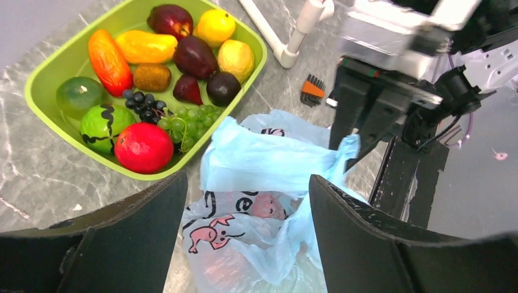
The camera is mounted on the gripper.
left or right: which way does the red fruit near (145, 149) go to reach the bag near (248, 229)? Right.
Will moving the gripper forward by 10 cm undershoot the bag near (248, 229) at the fingertips? No.
in the photo, does the red fruit near (145, 149) have to go down or up to get to the bag near (248, 229)? Down.
